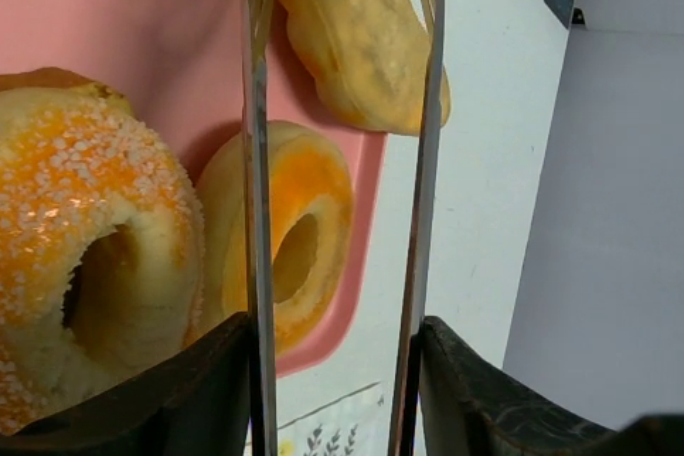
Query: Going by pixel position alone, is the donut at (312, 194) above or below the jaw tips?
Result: Above.
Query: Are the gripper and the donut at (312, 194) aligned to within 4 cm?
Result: Yep.
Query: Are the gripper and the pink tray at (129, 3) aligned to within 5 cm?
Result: Nope.
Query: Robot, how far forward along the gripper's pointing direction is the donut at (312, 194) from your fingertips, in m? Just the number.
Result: 0.078
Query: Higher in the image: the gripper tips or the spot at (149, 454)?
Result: The gripper tips.
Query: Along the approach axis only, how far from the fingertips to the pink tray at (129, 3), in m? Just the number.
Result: 0.096
